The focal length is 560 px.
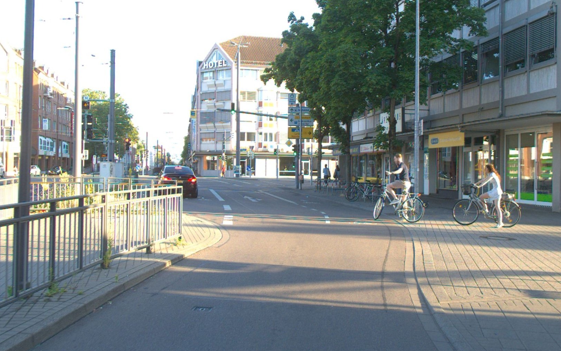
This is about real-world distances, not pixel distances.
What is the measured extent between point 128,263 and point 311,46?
2203 cm

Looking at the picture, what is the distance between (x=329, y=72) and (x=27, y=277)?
1808cm

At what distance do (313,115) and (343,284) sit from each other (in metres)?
30.8

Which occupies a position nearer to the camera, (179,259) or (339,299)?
(339,299)

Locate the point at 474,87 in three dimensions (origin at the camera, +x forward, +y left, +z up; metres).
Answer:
(25.90, -8.94, 3.85)

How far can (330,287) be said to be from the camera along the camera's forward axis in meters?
7.13

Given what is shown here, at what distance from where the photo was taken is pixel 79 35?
59.7 ft

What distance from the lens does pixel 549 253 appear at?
10.4m

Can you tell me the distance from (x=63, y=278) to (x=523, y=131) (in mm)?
20253

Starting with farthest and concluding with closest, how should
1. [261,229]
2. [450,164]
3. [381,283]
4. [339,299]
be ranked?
[450,164] → [261,229] → [381,283] → [339,299]

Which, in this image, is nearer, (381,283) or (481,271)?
(381,283)

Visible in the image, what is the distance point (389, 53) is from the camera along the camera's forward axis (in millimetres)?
21483

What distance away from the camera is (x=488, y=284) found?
7.50 meters

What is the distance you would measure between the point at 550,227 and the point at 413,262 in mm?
8075

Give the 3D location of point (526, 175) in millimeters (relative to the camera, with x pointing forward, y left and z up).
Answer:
(23536, -10252, 9)

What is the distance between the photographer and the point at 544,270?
8.58 meters

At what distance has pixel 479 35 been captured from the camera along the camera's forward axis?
2131cm

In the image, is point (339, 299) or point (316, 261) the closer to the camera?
point (339, 299)

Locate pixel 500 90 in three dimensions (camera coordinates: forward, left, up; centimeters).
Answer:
(2358, -924, 342)

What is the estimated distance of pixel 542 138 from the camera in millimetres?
23801

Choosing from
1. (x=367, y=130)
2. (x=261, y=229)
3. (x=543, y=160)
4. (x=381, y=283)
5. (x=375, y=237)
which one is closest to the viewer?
(x=381, y=283)

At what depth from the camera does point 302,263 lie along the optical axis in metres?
8.66

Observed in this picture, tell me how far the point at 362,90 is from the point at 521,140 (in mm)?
7562
